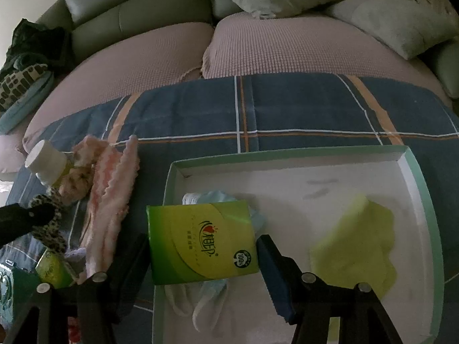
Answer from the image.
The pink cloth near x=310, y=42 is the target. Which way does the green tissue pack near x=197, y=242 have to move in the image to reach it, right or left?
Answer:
right
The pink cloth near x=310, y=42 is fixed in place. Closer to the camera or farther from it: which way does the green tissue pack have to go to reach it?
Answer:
farther
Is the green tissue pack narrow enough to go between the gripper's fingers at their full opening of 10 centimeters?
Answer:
Yes.
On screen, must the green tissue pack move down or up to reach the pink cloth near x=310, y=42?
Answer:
up
